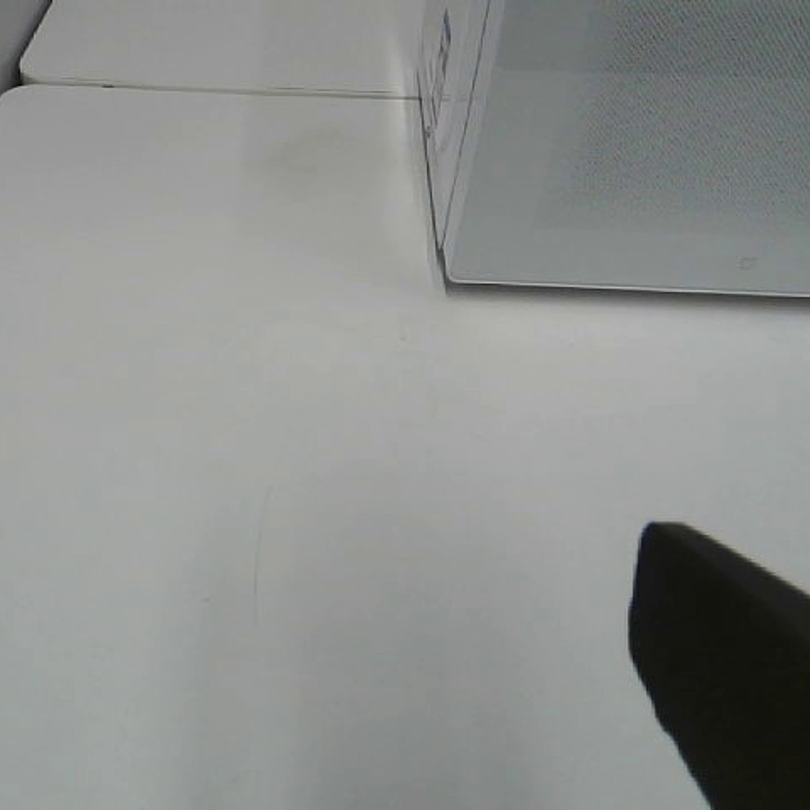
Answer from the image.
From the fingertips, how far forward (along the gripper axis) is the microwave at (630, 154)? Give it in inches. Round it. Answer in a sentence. Along where the gripper points, the separation between its tips and the microwave at (630, 154) is 14 inches.
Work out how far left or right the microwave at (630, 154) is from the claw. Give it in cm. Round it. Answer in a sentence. Laterally, the microwave at (630, 154) lies away from the gripper tips by 19 centimetres right.
